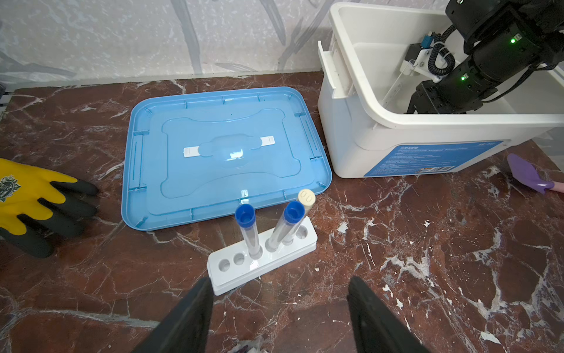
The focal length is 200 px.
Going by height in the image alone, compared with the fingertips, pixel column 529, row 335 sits lower.
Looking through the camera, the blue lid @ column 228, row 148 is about 36.7 cm away.
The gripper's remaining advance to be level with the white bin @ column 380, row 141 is 18.5 cm.
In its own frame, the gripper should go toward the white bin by 13.3 cm to the right and 0.9 cm up.
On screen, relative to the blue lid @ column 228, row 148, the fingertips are lower.
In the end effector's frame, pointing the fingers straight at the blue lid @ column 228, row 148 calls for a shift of 9.4 cm to the left and 3.5 cm down.
